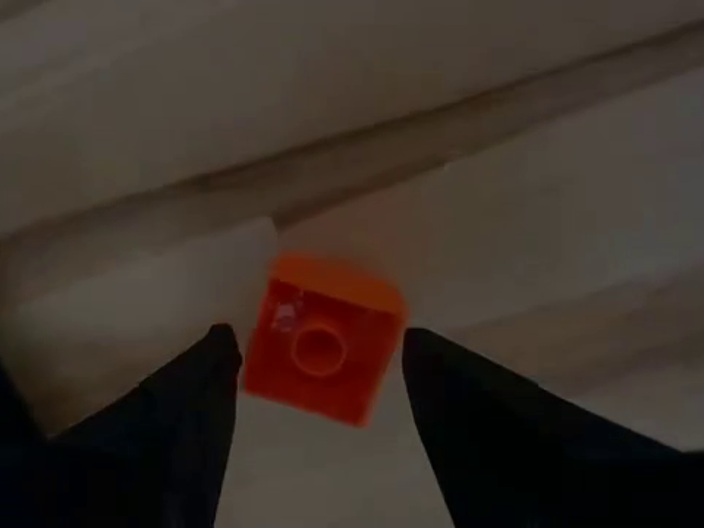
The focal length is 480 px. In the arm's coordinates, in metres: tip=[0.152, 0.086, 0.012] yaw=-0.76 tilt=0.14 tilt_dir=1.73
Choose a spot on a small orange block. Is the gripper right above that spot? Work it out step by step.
Small orange block: at (321, 336)
Spot straight below the gripper: (327, 351)
Error right in the image ≈ -0.001 m
Error up in the image ≈ 0.007 m
Image right, in the arm's axes = (cos(yaw), sin(yaw)) = (cos(-0.76), sin(-0.76)) = (0.725, -0.689)
Image up, in the arm's axes = (-sin(yaw), cos(yaw)) = (0.689, 0.725)
Move = error right × image right + error up × image up = -0.001 × (0.725, -0.689) + 0.007 × (0.689, 0.725) = (0.004, 0.006) m
Goal = tip + move = (0.152, 0.086) + (0.004, 0.006) = (0.156, 0.092) m
Length of the move = √(0.004² + 0.006²) = 0.007 m
Lined up (within 0.02 m)? 0.007 < 0.02, so yes
